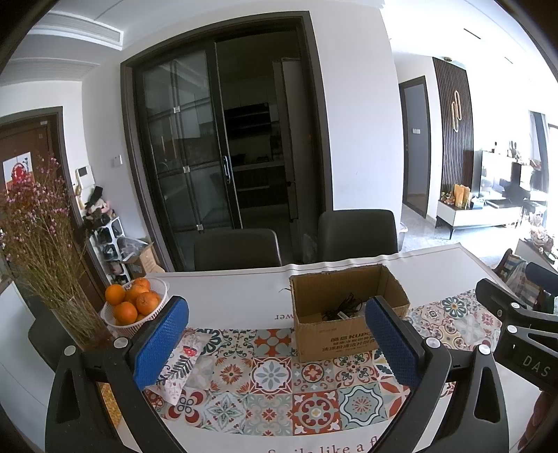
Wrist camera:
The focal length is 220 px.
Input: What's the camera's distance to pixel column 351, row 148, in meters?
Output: 1.366 metres.
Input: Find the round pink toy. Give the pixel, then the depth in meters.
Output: This image doesn't seem to have a round pink toy in it.
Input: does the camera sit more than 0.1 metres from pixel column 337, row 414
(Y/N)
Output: Y.
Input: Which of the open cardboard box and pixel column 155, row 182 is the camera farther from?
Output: Pixel column 155, row 182.
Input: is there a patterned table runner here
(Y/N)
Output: Y.
